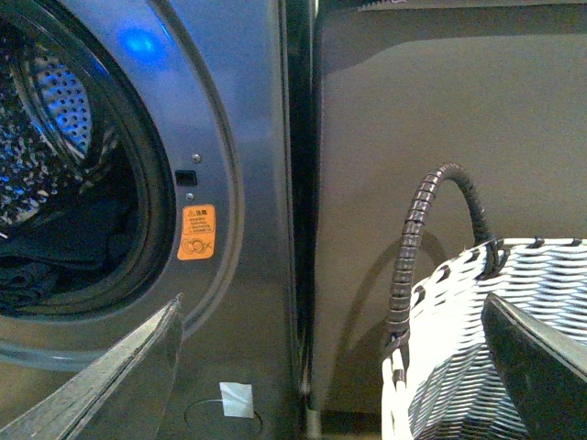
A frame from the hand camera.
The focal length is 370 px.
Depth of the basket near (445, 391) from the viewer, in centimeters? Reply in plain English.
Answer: The estimated depth of the basket near (445, 391) from the camera is 38.4 centimeters.
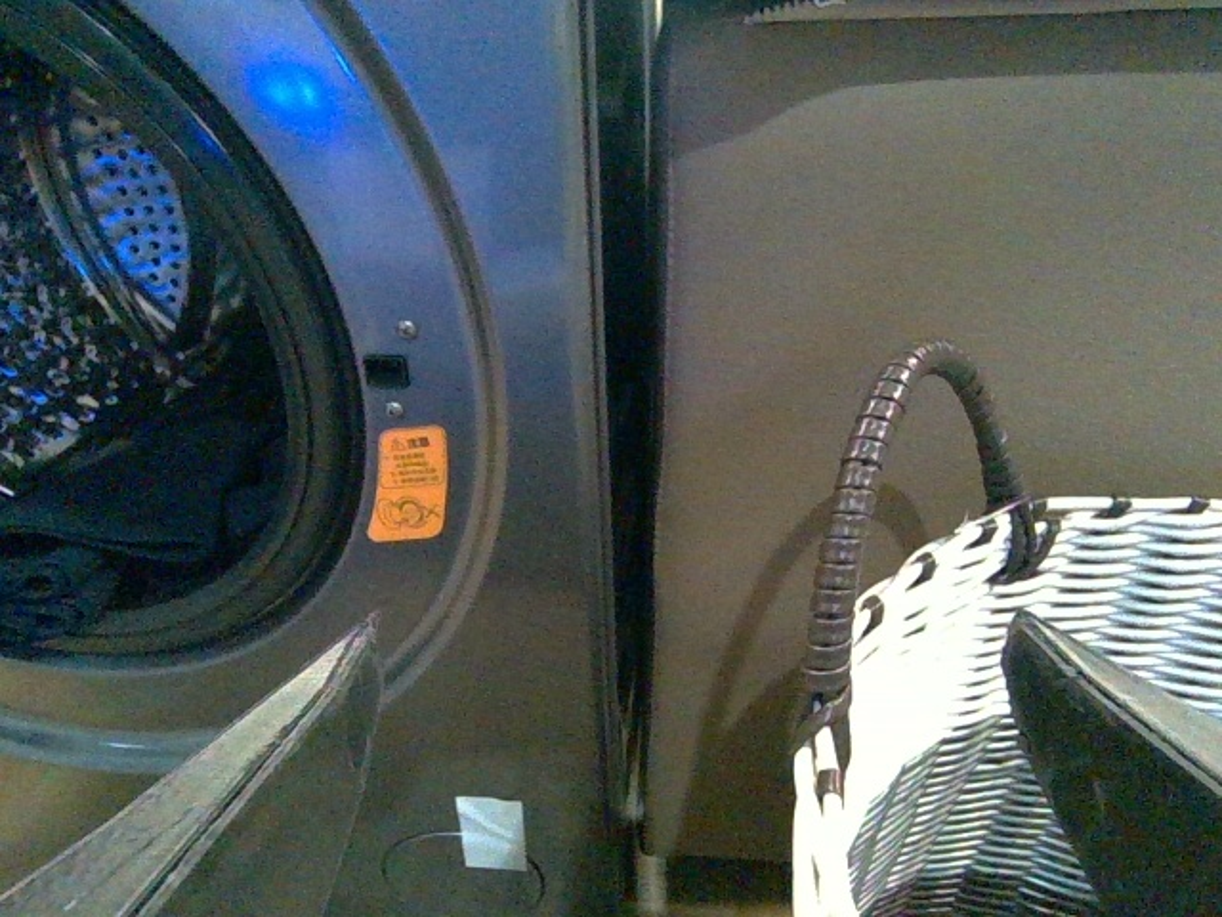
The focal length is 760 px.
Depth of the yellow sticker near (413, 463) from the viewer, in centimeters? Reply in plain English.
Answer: The estimated depth of the yellow sticker near (413, 463) from the camera is 33.9 centimeters.
